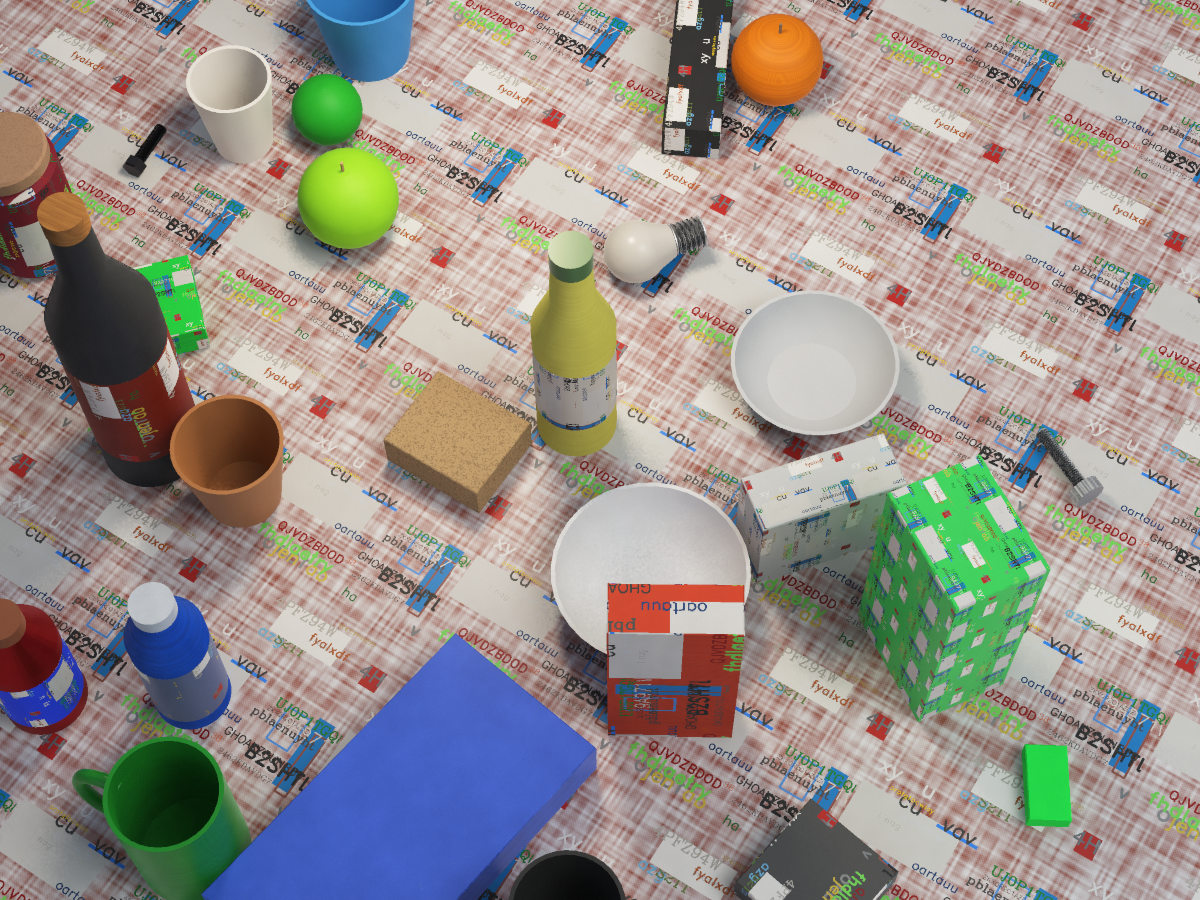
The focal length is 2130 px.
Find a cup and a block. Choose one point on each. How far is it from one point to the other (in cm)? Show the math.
Cup: at (234, 101), depth ≈ 171.9 cm
Block: at (1046, 785), depth ≈ 144.6 cm
Difference in the image plane ≈ 78.6 cm
Depth difference = 171.9 - 144.6 = 27.3 cm
Straight-line distance = √(difference in the image plane² + depth difference²) = √(78.6² + 27.3²) = 83.2 cm
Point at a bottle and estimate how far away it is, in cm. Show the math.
Position in the image: (175, 657)
Edge pixels: (138, 673), (211, 636)
Size in pixels = √((211 - 138)² + (673 - 636)²) = 82 px
Real size ≈ 5.3 cm
Depth = focal length · real size / size in pixels = 2130 · 5.3 / 82 = 137.7 cm
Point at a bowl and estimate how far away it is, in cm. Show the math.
Position in the image: (815, 362)
Edge pixels: (731, 363), (898, 363)
Size in pixels = 898 - 731 = 167 px
Real size ≈ 12.5 cm
Depth = focal length · real size / size in pixels = 2130 · 12.5 / 167 = 159.4 cm
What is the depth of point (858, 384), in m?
1.61
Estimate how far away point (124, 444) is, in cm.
152.0
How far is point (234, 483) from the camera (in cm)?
157.4
